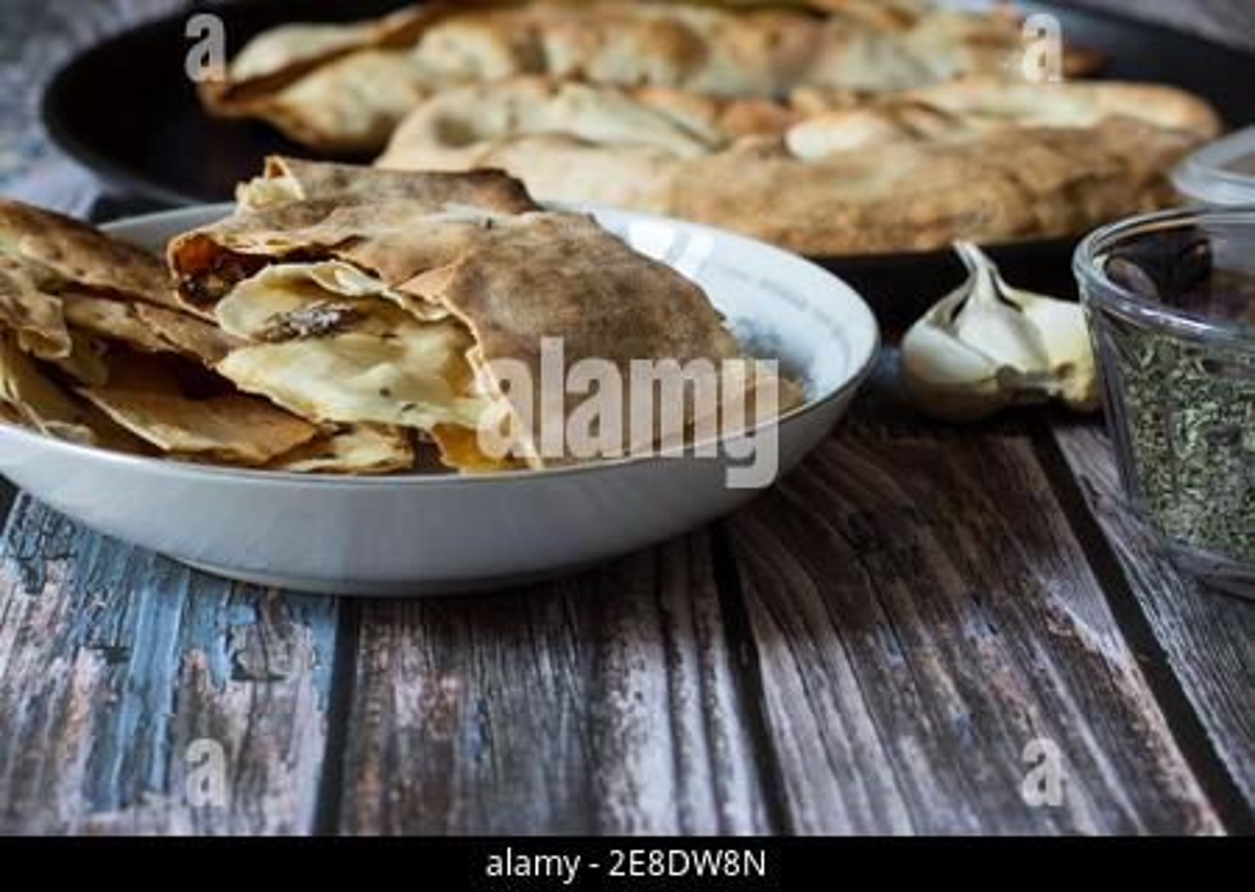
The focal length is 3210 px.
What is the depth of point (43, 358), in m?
0.740
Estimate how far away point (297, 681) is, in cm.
70.8
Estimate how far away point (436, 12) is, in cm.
111.9
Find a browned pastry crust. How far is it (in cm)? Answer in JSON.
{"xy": [832, 157], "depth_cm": 94.8}
